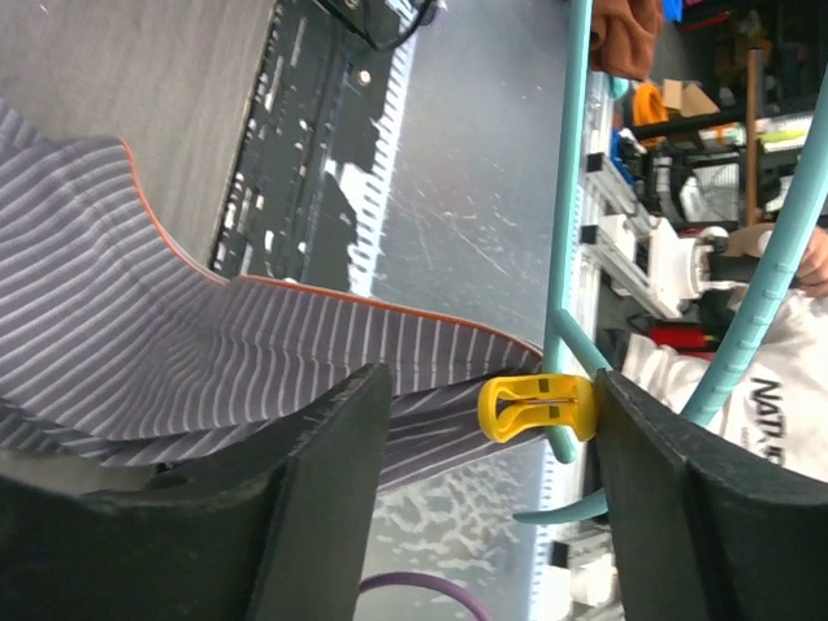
Pushing the yellow clip at pixel column 545, row 399 to the striped cloth at pixel column 128, row 360 moves it, in depth from the camera, farther
Decreasing the gripper's distance from the striped cloth at pixel column 128, row 360 requires a lateral move to the left.
In the frame, the yellow clip at pixel column 545, row 399 relative to the striped cloth at pixel column 128, row 360 is on the right.
